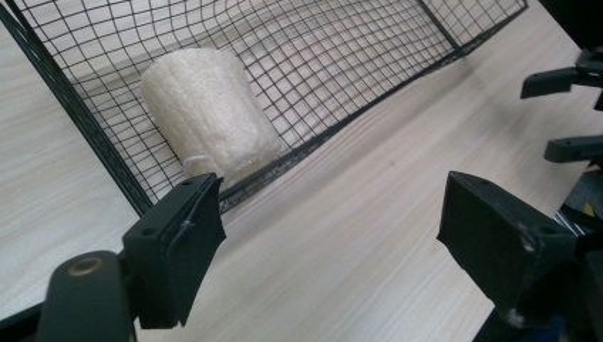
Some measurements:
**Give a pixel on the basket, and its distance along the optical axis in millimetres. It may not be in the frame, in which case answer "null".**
(370, 86), 296 millimetres

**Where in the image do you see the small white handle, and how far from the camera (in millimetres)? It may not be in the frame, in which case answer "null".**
null

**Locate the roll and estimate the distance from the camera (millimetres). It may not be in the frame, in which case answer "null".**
(209, 118), 171 millimetres

